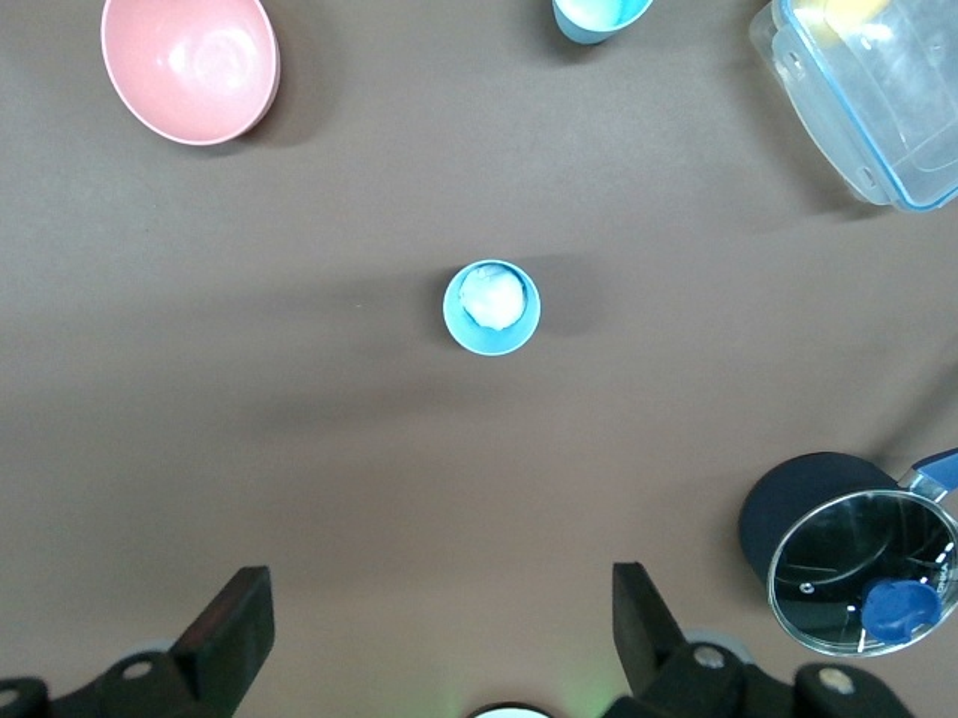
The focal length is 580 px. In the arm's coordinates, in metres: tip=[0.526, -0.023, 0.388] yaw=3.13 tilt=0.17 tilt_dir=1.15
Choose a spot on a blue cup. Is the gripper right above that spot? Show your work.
Blue cup: at (490, 343)
Going straight down, the gripper lands at: (494, 316)
Error right in the picture ≈ -0.004 m
Error up in the picture ≈ -0.022 m
Picture right, in the arm's axes = (cos(yaw), sin(yaw)) = (cos(3.13), sin(3.13)) = (-1.000, 0.012)
Picture up, in the arm's axes = (-sin(yaw), cos(yaw)) = (-0.012, -1.000)
Move = error right × picture right + error up × picture up = -0.004 × (-1.000, 0.012) + (-0.022) × (-0.012, -1.000) = (0.004, 0.022) m
Goal = tip + move = (0.526, -0.023) + (0.004, 0.022) = (0.530, -0.001) m
Distance to move = √(0.004² + 0.022²) = 0.022 m
Lined up (within 0.02 m)? 0.022 ≥ 0.02, so no
